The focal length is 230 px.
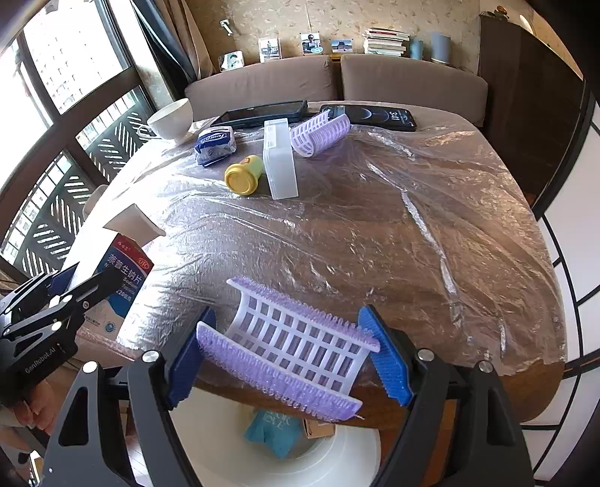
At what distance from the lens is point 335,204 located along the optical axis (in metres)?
0.204

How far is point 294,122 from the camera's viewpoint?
0.981 feet

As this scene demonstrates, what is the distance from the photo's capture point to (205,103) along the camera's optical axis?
1164mm

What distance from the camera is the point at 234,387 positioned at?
5.42 inches

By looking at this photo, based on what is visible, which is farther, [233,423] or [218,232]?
[233,423]

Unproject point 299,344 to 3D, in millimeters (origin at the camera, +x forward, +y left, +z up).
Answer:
(90, -4, -38)

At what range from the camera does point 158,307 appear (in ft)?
0.596

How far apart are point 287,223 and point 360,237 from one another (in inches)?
2.53

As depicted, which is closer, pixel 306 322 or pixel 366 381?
pixel 306 322

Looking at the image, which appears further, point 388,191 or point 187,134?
point 187,134

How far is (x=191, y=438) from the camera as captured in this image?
0.236m

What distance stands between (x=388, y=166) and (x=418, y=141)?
0.081 meters

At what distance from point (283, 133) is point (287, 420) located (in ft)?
1.383

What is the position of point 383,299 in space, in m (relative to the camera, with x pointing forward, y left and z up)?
(0.151, -0.066, -0.032)

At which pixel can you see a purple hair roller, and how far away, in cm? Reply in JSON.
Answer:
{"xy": [289, 345], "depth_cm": 9.1}

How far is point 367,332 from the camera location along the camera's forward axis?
8.9 cm

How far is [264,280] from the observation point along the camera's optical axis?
17.7 cm

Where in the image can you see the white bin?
(360, 446)

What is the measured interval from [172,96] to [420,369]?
5.365 ft
